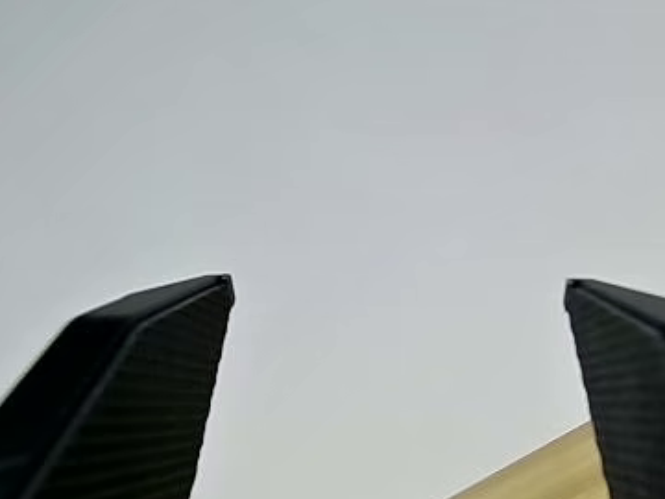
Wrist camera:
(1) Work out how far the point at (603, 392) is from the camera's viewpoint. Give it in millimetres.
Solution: Roughly 85 millimetres from the viewpoint.
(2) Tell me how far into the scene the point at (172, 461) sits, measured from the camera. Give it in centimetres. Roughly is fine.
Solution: I'd estimate 8 centimetres.
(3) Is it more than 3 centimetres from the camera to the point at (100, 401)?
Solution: yes
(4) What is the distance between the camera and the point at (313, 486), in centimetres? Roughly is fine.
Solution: The point at (313, 486) sits about 81 centimetres away.
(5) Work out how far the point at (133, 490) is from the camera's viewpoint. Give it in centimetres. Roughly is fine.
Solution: Approximately 7 centimetres.
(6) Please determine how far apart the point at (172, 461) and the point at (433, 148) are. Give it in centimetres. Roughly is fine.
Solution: It's about 69 centimetres.
